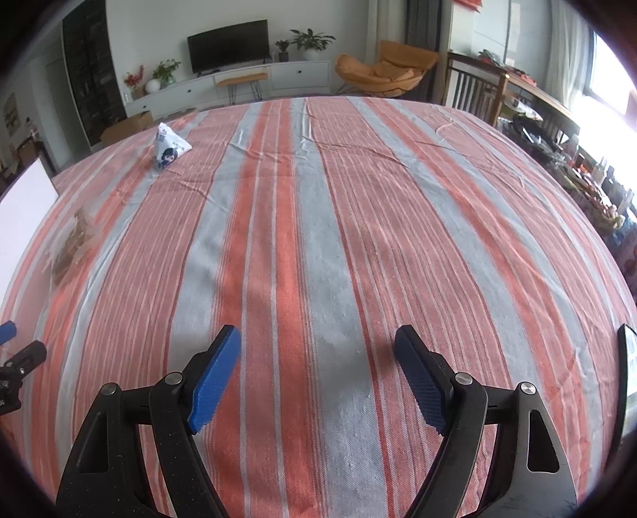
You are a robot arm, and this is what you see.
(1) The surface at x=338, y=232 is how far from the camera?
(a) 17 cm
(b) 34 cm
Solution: a
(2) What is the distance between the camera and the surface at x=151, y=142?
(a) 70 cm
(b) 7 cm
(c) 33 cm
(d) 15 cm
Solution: c
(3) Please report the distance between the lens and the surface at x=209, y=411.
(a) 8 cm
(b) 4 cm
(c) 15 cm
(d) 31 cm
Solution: a
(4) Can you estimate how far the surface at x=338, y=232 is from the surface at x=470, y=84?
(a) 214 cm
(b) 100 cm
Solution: a
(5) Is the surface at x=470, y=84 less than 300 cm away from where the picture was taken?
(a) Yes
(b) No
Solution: a
